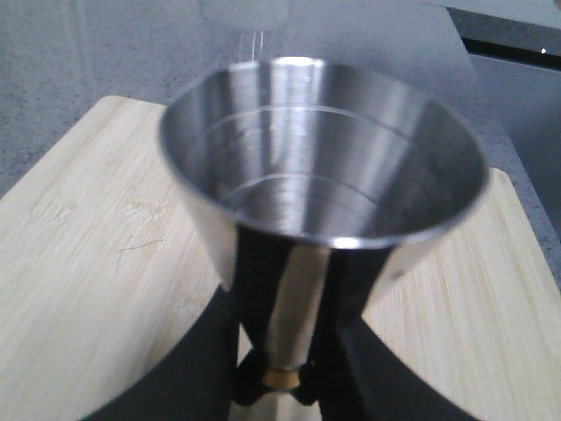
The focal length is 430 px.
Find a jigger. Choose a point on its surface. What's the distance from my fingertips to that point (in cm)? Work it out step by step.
Where the fingertips would meet: at (279, 315), depth ≈ 11.6 cm
Jigger: at (322, 174), depth ≈ 10.4 cm
Ahead = object depth - fingertip depth = 10.4 - 11.6 = -1.2 cm
Right of the fingertips ≈ 1.0 cm
Down from the fingertips ≈ -3.7 cm
Total distance = √(ahead² + right² + down²) = √((-1.2)² + 1.0² + (-3.7)²) = 4.0 cm
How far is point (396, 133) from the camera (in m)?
0.087
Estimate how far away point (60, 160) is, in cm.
23.6
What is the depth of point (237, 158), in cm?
9.4
